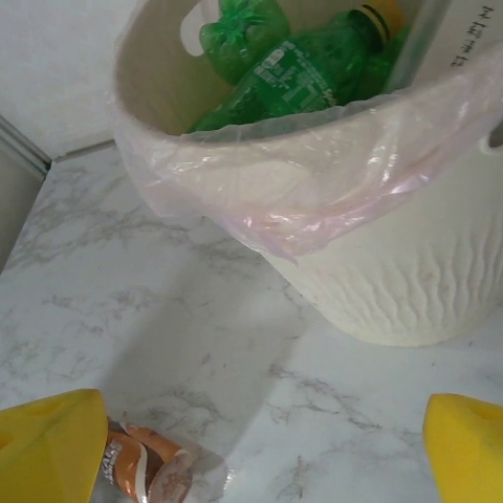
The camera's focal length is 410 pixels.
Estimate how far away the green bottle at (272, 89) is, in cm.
25.4
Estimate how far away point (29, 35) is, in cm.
65.3
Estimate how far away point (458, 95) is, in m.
0.137
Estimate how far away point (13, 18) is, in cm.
63.1
